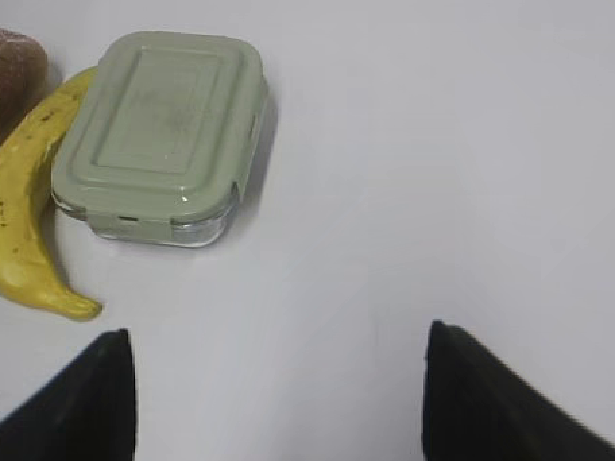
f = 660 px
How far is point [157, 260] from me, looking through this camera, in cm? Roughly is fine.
39 cm

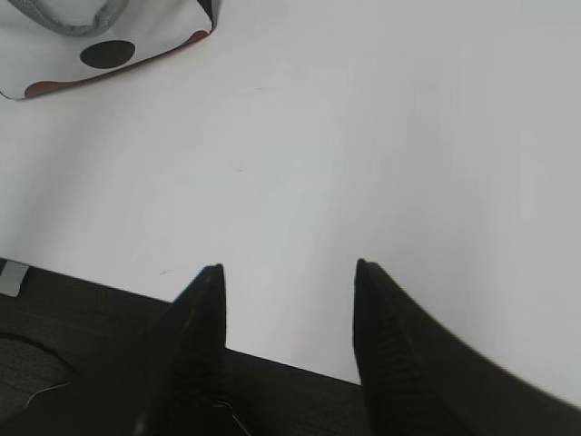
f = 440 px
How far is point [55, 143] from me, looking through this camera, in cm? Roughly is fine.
47 cm

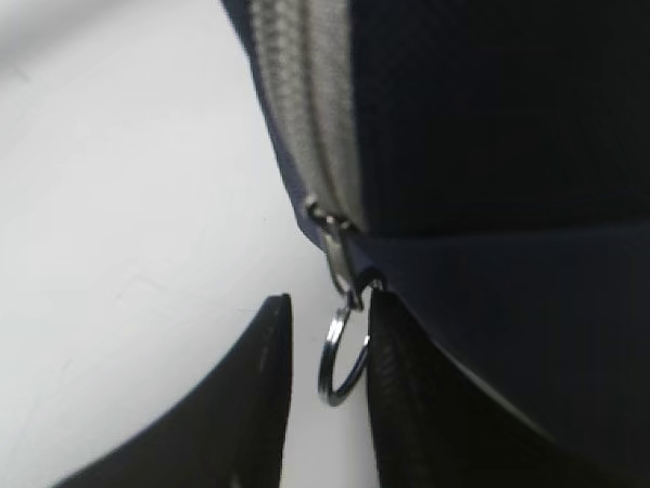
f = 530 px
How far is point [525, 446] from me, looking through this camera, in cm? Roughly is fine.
7 cm

